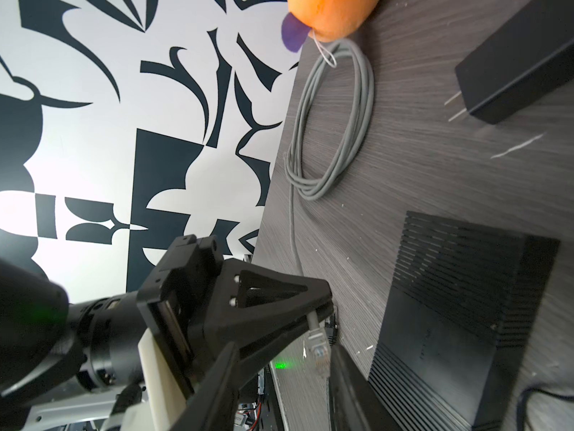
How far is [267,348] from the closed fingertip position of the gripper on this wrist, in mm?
58

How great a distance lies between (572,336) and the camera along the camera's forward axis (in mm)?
107

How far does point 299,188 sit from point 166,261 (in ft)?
0.845

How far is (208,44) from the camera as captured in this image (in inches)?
19.31

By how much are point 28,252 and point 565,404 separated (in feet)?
2.658

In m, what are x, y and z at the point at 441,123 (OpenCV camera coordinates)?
(0.115, -0.064, 0.180)

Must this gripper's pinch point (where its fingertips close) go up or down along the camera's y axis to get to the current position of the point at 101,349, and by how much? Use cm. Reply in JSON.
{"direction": "down", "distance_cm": 2.2}

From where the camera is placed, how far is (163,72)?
1.589 feet

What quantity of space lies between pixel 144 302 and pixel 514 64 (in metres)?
0.213

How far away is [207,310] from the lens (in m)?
0.138

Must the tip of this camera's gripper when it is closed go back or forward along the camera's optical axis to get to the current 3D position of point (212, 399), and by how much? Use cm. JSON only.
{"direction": "back", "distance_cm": 2.9}

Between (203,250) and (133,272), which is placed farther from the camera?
(133,272)

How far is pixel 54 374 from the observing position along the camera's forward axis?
132mm

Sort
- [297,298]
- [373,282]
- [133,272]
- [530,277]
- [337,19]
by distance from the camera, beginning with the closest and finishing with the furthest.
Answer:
[530,277], [297,298], [373,282], [337,19], [133,272]

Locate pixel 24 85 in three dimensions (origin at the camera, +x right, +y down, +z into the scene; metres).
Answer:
(-0.467, -0.218, 0.428)

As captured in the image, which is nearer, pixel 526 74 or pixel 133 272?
pixel 526 74

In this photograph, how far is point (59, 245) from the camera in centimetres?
54.0

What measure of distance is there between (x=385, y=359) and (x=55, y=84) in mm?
647

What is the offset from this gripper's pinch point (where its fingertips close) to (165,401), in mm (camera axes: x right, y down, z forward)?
(-50, 23, 8)

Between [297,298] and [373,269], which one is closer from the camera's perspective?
[297,298]

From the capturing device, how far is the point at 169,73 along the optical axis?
19.21 inches

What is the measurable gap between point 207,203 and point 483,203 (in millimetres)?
562

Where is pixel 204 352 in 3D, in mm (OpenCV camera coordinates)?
(-46, 71, 132)

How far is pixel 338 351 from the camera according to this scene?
0.290 feet

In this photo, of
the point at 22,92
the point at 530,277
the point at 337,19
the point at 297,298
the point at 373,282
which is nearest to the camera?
the point at 530,277

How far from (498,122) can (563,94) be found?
0.086ft

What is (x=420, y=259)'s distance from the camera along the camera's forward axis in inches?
5.93
